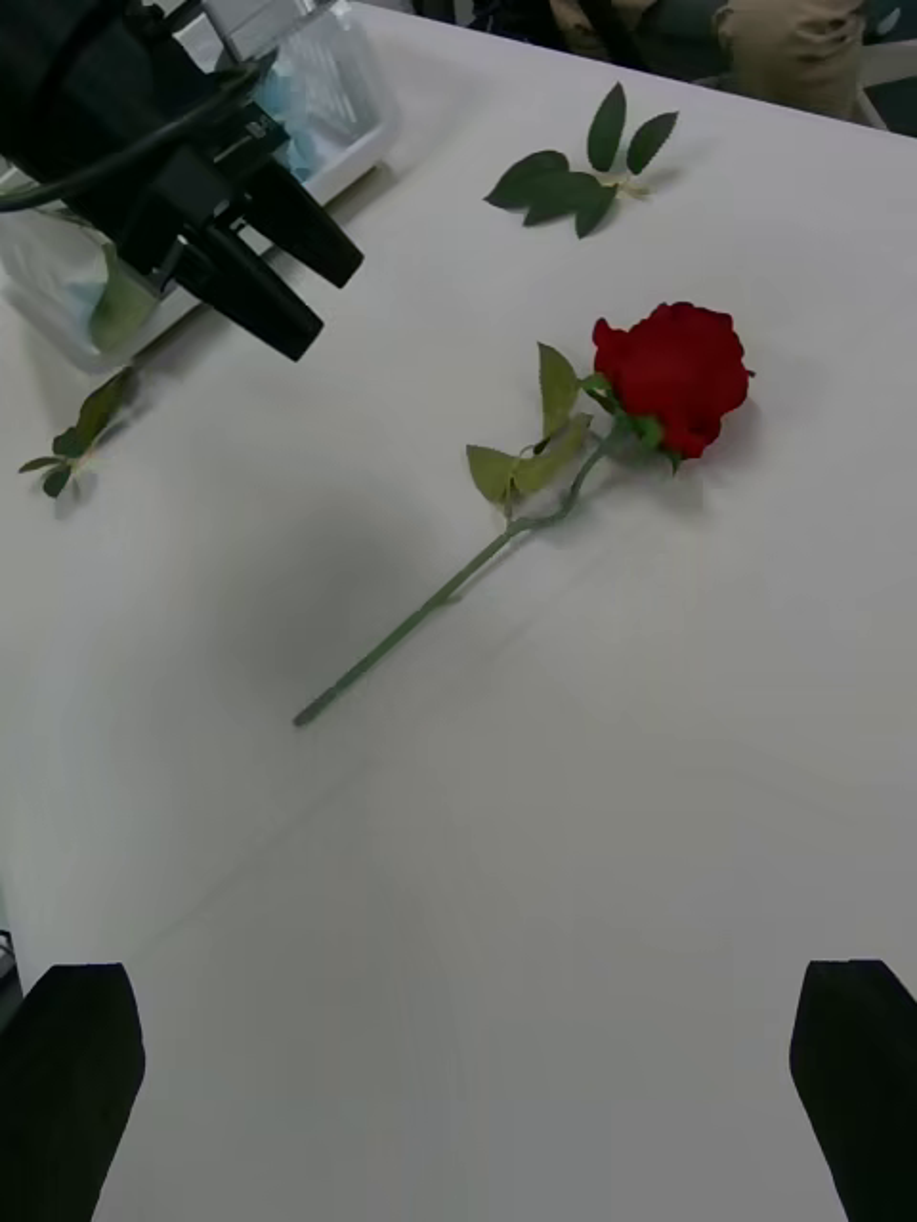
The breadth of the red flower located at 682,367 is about 2.5 in.
